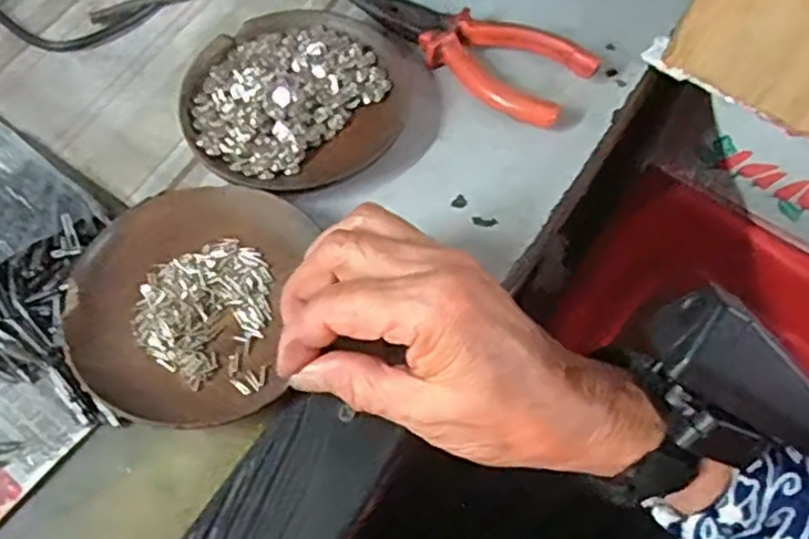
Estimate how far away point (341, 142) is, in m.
0.36
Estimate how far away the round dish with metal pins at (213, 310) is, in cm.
31.6
